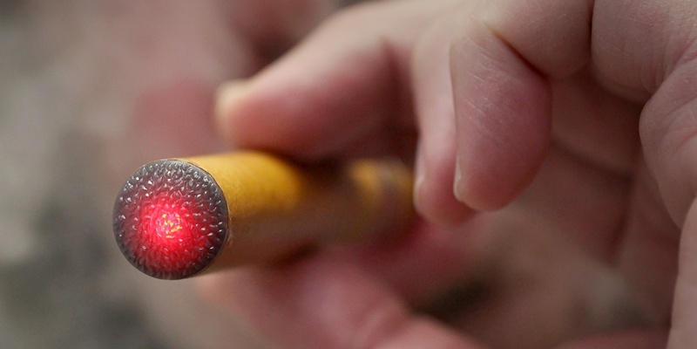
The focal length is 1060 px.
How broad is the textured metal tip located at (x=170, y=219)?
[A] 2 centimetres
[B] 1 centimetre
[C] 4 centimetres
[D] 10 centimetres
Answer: [B] 1 centimetre
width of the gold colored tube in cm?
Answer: 1 centimetre
